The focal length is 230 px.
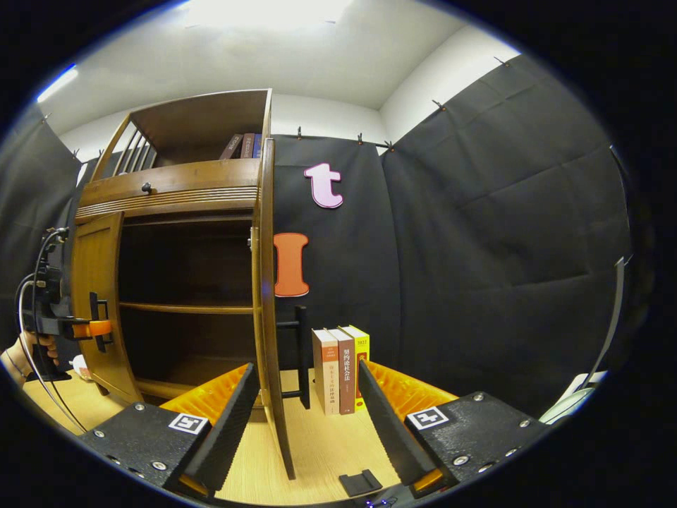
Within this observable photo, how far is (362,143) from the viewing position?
1149mm

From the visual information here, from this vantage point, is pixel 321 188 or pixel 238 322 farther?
pixel 321 188

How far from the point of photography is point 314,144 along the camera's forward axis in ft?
3.457

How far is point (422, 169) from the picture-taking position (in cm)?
91.8

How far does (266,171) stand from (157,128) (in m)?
0.811

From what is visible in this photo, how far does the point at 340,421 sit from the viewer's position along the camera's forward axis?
14.70 inches

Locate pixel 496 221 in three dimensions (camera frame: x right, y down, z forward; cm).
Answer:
(50.8, -11.6, 58.7)

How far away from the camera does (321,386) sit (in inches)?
17.09

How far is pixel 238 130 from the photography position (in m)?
0.673

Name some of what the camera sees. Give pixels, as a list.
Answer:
- wooden tabletop [316, 451]

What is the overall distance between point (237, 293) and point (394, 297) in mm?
633

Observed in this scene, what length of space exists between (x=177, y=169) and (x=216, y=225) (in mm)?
179

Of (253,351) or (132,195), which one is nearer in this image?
(132,195)

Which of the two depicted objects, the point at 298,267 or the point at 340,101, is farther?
the point at 340,101

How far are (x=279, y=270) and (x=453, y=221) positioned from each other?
68.3 cm

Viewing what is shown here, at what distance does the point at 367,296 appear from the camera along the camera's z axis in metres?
0.900

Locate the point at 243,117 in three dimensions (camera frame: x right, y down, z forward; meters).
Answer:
(-0.307, -0.551, 0.606)

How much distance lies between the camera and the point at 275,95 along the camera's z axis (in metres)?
1.478
